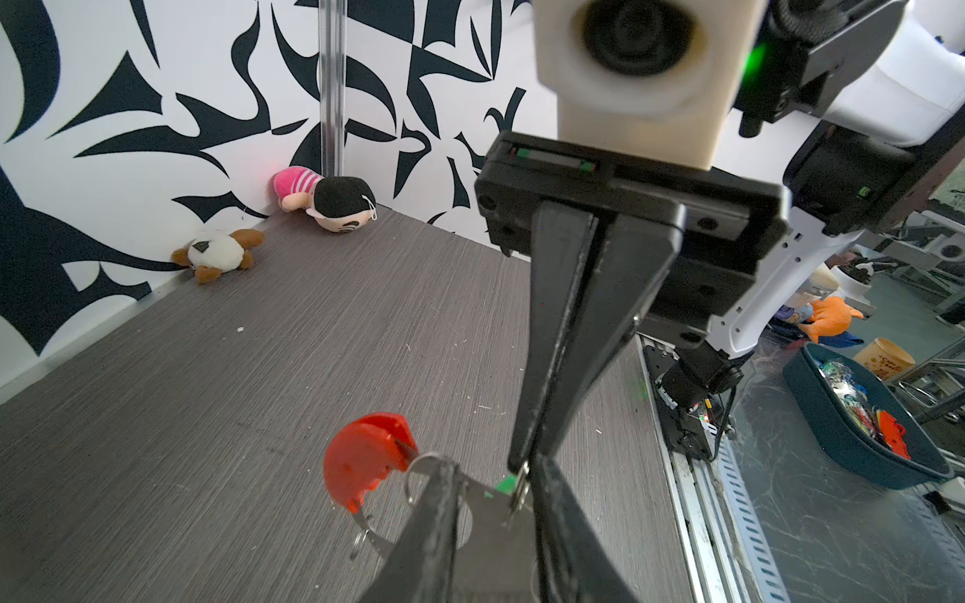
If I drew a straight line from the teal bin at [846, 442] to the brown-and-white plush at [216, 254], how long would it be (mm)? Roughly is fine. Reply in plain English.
approx 1041 mm
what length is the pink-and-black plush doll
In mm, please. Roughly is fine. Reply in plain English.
Maybe 180 mm.
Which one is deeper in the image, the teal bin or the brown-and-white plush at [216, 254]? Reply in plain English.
The teal bin is farther.
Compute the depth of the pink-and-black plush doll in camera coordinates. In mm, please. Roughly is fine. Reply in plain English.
583 mm.
